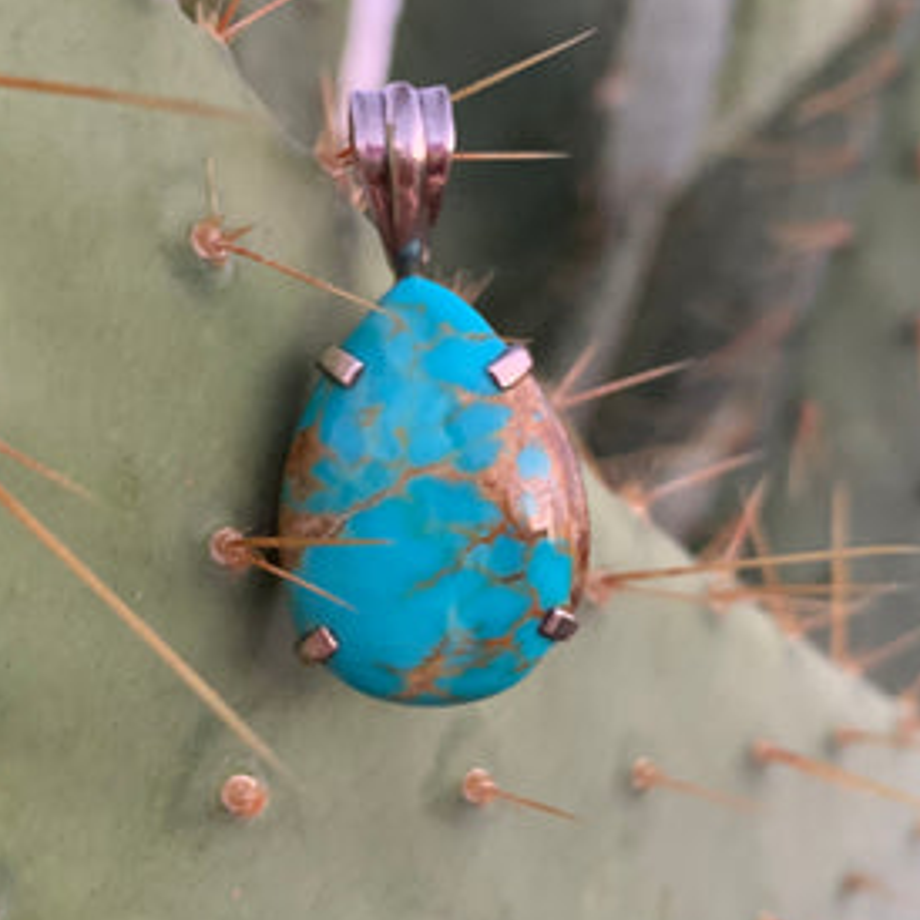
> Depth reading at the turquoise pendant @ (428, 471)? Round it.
0.13 metres
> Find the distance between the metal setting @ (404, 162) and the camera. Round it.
0.13 metres
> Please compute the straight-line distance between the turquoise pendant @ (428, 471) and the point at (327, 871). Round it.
0.03 metres
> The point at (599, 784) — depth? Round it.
0.16 metres
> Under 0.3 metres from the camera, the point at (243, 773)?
Yes
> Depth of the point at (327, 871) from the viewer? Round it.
0.14 metres
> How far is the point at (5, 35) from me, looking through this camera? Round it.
0.12 metres
